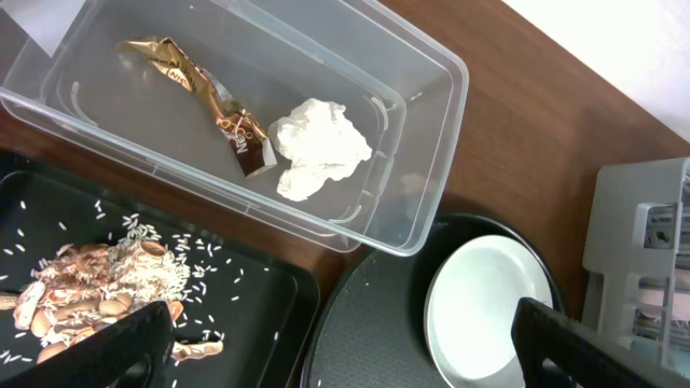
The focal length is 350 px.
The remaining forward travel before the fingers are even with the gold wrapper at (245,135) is 22.8 cm.
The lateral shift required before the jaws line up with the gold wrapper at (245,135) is 8.8 cm left.
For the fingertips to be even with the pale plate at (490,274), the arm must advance 27.0 cm.
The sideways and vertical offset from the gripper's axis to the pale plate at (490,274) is 17.7 cm right and 20.3 cm down.
